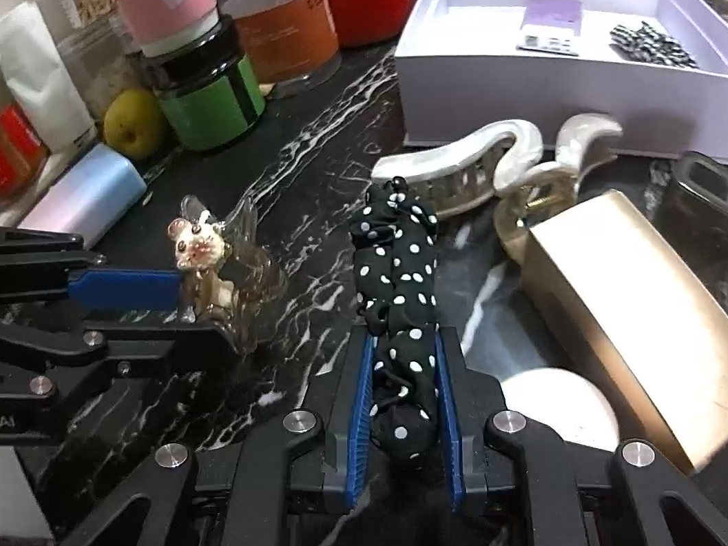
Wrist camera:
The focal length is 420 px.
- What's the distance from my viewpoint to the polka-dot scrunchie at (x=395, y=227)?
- The depth is 14.3 cm.
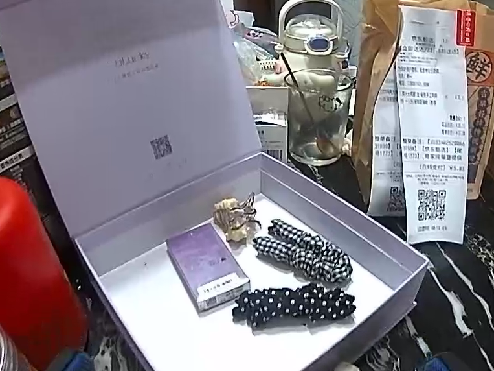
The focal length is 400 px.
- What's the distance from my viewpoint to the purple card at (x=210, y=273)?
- The depth is 35.4 cm.
